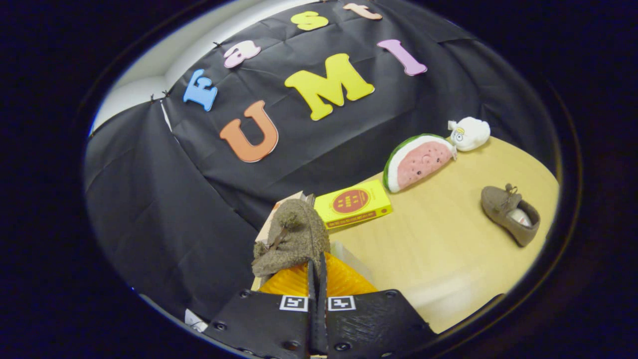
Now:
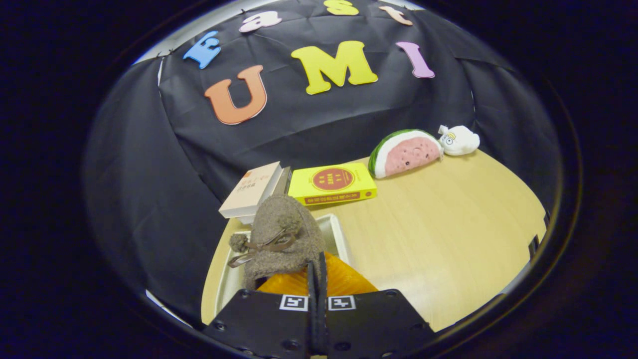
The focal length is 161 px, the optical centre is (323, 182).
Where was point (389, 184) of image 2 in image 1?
[404, 197]
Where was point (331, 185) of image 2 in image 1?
[349, 208]
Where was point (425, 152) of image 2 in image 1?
[435, 157]
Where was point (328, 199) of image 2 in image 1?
[347, 221]
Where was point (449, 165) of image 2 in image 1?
[464, 162]
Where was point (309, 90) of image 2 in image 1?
[314, 117]
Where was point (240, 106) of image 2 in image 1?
[256, 143]
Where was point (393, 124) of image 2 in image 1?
[402, 131]
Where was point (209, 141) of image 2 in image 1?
[236, 178]
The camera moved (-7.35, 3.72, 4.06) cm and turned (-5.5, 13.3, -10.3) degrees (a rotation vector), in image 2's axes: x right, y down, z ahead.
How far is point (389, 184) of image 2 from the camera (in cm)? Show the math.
Match in image 1: (404, 197)
Lens distortion: too large to triangulate
Estimated depth ≈ 50.8 cm
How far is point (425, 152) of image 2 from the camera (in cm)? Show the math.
Match in image 1: (435, 157)
Lens distortion: too large to triangulate
Estimated depth ≈ 48.5 cm
